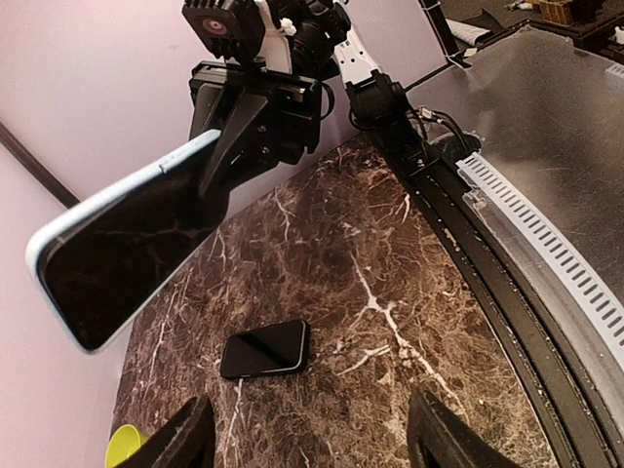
Input: Need depth of the spot at pixel (x=36, y=240) from the camera.
Output: About 106 mm.
Input: Of the spot at pixel (x=484, y=342) and the spot at pixel (x=149, y=63), which one is farther from the camera?
Output: The spot at pixel (x=149, y=63).
Input: what depth is the spot at pixel (x=391, y=247) at
Output: About 448 mm.
Input: What's the 3D distance the spot at pixel (x=534, y=332) to the spot at pixel (x=149, y=63)?
Output: About 809 mm.
Input: Seen from the camera, which is farther off, the spot at pixel (x=565, y=303) or the spot at pixel (x=271, y=14)?
Output: The spot at pixel (x=565, y=303).
